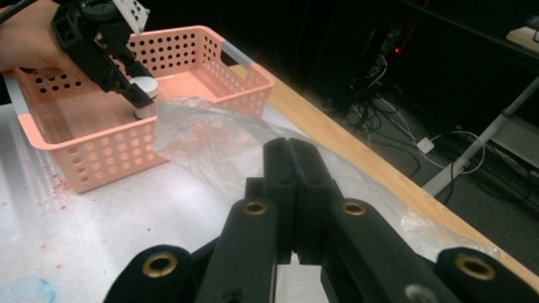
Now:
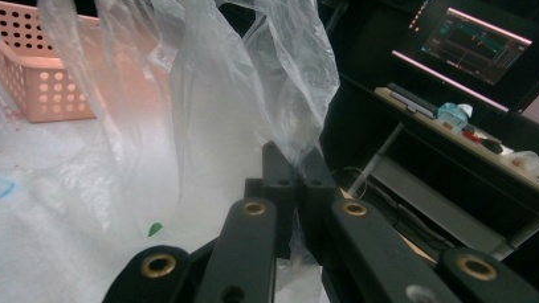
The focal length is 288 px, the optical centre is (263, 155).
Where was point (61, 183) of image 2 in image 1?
[104, 285]
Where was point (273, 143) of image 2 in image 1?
moved
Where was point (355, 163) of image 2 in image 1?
[468, 127]
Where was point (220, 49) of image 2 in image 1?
out of view
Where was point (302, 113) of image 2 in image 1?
out of view
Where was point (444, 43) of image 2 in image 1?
out of view
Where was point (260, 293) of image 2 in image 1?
on the gripper
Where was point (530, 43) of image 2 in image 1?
out of view
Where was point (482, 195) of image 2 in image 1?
out of view
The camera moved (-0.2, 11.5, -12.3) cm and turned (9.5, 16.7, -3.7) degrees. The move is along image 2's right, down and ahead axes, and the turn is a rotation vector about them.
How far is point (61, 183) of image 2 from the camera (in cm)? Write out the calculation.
Match in image 1: (104, 285)
Lens distortion: small
With the camera's turn undone = (104, 285) rotated by (-9.5, -16.7, 3.7) degrees = (-75, 377)
Parallax in y = 377 - 183 = 194 px
Pixels from centre = 377 - 155 = 222 px
Depth = (focal length * move down - pixels from centre * move ahead) / parallax = (288 * 11.5 - 222 * (-12.3)) / 194 = (3312 - (-2730.6)) / 194 = 6042.6 / 194 = 31.1 cm
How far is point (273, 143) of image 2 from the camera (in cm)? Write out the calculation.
Match in image 1: it moved, so can't triangulate
Estimated depth: about 11.4 cm
